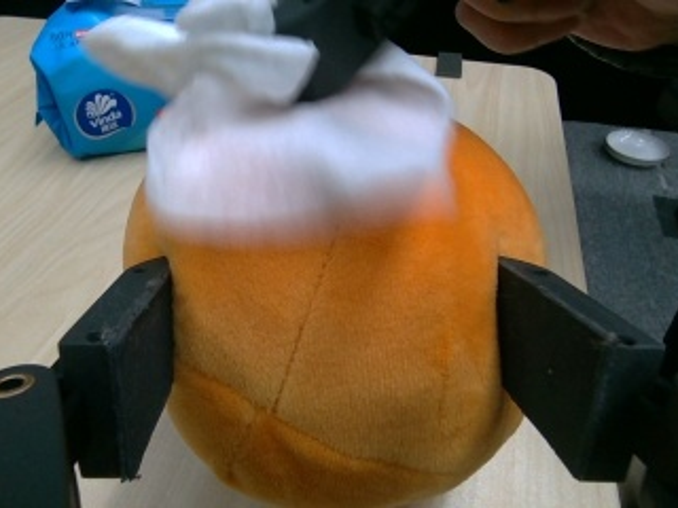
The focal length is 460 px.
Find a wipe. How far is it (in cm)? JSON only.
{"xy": [96, 111], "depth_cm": 27.8}
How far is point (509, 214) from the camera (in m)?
0.10
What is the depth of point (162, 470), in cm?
16.4
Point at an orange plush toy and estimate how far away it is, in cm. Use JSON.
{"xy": [340, 407], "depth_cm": 8.0}
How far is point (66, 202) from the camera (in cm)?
27.4
